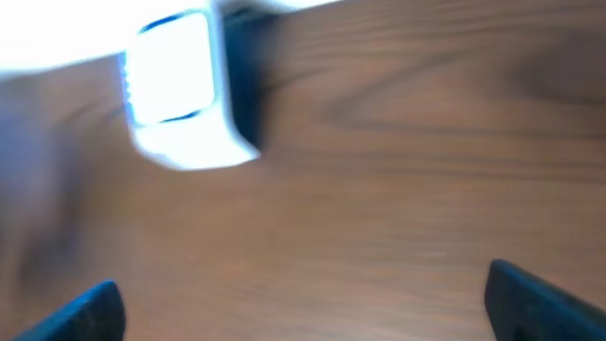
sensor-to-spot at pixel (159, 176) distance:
399 mm
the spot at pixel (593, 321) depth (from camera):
64 mm
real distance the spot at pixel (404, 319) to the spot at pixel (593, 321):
210 mm
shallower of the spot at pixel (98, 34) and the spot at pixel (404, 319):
the spot at pixel (404, 319)
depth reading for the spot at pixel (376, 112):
299 mm
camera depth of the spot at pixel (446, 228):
258 mm
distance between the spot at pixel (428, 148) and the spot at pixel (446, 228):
58 mm
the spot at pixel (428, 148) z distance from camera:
275 mm
